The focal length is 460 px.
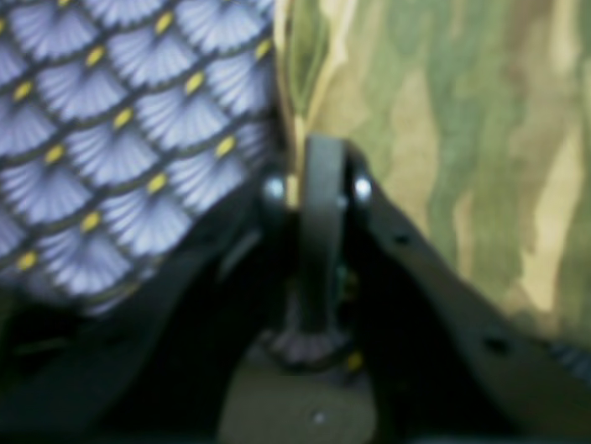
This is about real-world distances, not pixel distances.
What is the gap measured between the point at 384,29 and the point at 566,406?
0.133 metres

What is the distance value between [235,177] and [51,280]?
74mm

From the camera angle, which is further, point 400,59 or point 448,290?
point 400,59

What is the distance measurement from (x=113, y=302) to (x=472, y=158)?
132 mm

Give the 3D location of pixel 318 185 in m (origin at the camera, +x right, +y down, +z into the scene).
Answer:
(0.005, -0.008, 0.098)

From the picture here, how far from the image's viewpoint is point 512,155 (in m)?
0.148

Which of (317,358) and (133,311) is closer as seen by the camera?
(133,311)

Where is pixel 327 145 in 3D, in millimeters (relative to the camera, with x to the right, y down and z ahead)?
(7, -17, 101)

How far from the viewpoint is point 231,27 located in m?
0.168

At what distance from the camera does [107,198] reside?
0.165m

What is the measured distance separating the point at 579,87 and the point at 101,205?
6.73 inches

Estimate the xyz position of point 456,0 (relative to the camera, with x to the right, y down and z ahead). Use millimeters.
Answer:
(57, -78, 156)

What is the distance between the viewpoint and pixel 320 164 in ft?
0.326

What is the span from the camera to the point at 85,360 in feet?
0.199

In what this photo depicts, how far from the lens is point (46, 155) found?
0.167 meters

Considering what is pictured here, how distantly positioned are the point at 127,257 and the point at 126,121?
5.0 centimetres

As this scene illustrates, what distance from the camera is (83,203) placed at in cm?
16.5

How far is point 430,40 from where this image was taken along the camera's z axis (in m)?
0.154

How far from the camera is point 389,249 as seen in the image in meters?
0.082

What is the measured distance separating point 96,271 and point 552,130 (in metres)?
0.164
